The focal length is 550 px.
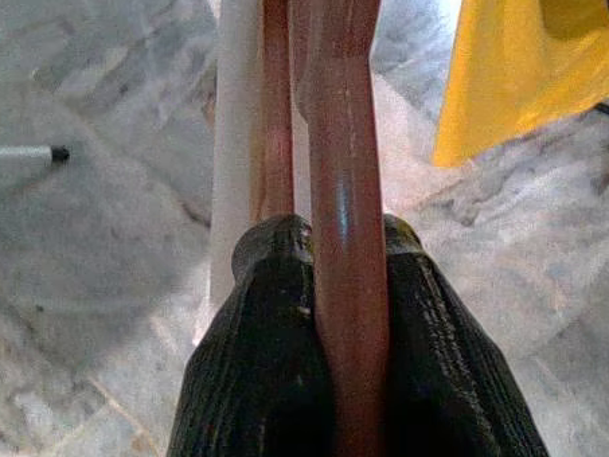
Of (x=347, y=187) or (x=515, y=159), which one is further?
(x=515, y=159)

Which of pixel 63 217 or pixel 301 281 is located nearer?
pixel 301 281

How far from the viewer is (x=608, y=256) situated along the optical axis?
89.5 centimetres

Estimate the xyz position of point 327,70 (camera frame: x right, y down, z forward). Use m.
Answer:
(0.003, -0.020, 0.070)

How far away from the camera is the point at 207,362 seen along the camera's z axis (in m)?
0.062

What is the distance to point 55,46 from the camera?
1.157m

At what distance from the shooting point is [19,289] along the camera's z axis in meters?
0.838

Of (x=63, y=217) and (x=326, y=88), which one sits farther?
(x=63, y=217)

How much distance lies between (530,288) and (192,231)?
557mm

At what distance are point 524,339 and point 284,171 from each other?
0.780 metres

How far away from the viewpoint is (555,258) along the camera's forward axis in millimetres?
892

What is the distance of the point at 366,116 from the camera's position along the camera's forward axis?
70mm

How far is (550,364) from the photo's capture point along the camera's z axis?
789mm

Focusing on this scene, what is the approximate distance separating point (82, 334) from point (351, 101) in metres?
0.818

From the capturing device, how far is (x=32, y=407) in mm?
737

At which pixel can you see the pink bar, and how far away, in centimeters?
[344,219], 6.5 centimeters

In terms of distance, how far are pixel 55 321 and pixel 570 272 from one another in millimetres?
811

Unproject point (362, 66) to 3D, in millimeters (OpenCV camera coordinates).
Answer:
(8, -21, 71)
